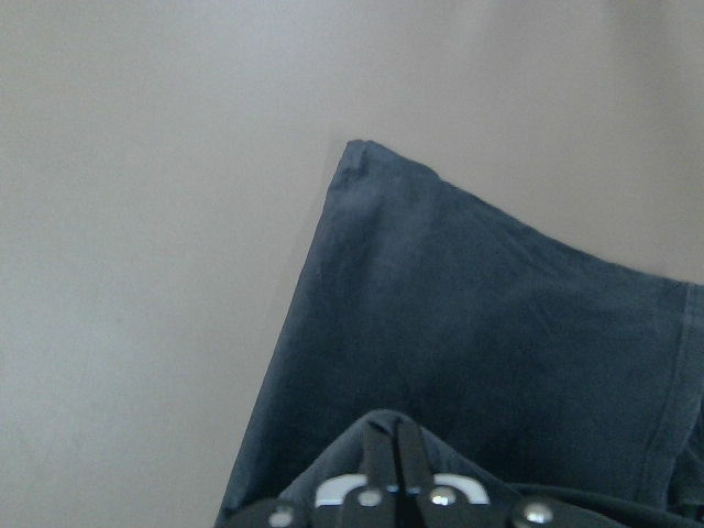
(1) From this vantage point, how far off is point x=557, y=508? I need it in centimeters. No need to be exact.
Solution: 9 centimeters
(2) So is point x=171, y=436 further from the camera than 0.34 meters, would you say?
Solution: no
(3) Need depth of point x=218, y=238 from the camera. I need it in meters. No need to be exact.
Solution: 0.26 meters
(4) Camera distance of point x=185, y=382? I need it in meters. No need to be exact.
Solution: 0.23 meters
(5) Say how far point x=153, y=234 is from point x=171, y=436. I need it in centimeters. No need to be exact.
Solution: 10 centimeters
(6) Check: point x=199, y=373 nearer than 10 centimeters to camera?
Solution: no
